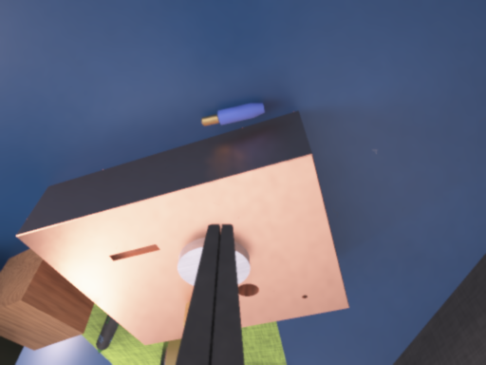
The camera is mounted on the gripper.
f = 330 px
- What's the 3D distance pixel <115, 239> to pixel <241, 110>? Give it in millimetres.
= 110
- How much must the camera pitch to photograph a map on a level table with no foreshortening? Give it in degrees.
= 40
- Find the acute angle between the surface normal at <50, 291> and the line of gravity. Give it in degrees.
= 90
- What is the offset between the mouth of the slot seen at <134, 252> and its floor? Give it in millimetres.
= 3
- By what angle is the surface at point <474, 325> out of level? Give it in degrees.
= 90
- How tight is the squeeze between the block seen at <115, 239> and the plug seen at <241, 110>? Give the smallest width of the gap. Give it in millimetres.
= 7
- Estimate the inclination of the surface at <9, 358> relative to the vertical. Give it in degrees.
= 0
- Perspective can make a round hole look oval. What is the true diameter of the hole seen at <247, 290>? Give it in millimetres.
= 17
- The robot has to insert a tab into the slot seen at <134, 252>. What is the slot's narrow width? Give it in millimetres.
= 6
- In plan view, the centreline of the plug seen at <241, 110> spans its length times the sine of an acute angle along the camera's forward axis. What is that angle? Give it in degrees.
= 14
